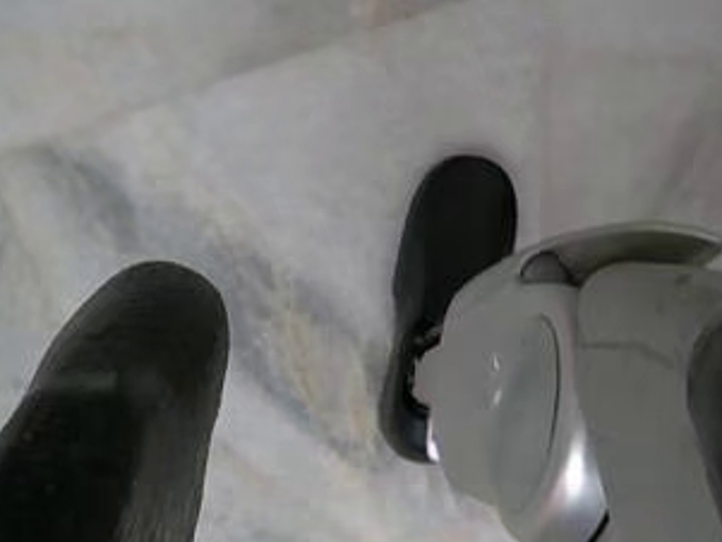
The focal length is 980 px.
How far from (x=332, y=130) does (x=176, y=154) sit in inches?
3.89

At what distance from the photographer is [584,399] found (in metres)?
0.24

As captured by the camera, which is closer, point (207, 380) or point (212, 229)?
point (207, 380)

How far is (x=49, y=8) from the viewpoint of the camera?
0.60 metres

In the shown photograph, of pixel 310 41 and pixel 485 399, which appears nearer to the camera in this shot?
pixel 485 399

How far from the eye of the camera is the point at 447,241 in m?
0.59

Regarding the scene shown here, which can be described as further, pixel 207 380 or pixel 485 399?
pixel 485 399

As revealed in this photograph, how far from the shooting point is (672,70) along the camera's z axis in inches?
24.13

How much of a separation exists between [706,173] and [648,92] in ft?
0.21

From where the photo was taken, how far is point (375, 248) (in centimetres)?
61.9

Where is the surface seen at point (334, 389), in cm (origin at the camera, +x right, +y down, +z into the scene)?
(-1.7, 7.7, 62.6)

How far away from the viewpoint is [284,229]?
2.027ft

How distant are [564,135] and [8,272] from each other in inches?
14.29

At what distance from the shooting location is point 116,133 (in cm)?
61.2

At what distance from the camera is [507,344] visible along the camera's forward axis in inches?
12.05

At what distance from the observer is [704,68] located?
24.13 inches

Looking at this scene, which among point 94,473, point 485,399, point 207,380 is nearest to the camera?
point 94,473

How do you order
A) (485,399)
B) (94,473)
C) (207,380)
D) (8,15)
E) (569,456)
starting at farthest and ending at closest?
(8,15), (485,399), (569,456), (207,380), (94,473)

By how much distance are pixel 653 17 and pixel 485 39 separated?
108mm

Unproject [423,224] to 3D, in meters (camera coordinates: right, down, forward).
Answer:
(0.038, -0.029, 0.604)

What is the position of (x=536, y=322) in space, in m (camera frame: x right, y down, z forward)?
(0.051, 0.015, 0.284)

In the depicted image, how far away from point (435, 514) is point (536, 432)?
1.257ft
